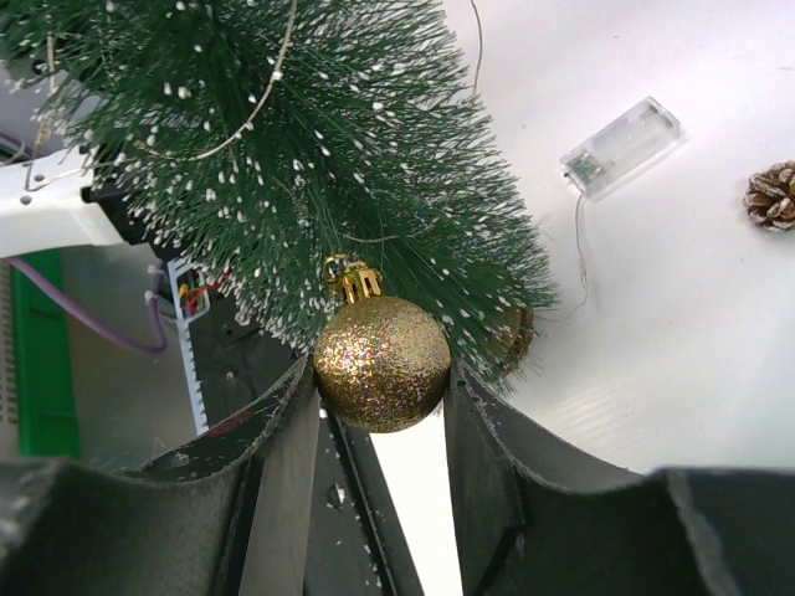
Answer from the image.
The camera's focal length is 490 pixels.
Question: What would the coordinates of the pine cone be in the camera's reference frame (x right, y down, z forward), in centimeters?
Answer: (22.4, -6.3, 28.7)

